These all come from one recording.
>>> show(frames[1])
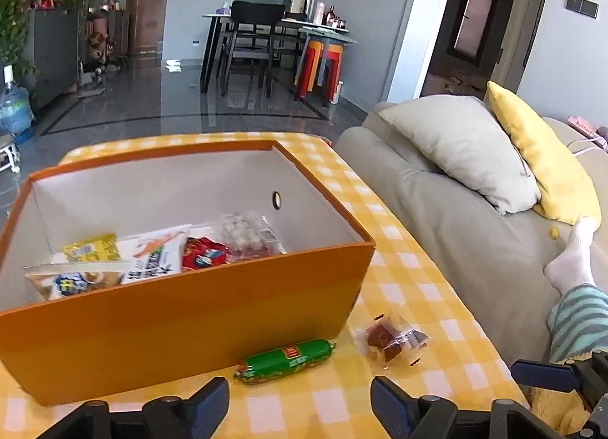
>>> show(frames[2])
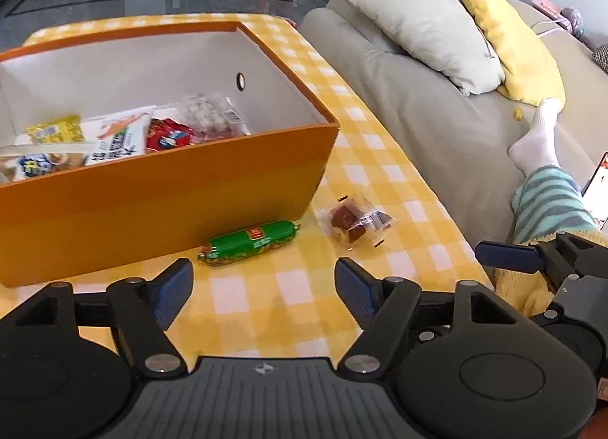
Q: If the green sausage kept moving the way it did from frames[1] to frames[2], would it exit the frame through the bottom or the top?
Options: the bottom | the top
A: the top
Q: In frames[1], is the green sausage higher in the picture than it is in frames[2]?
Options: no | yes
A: no
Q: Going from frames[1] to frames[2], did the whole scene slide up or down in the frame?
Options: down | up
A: up
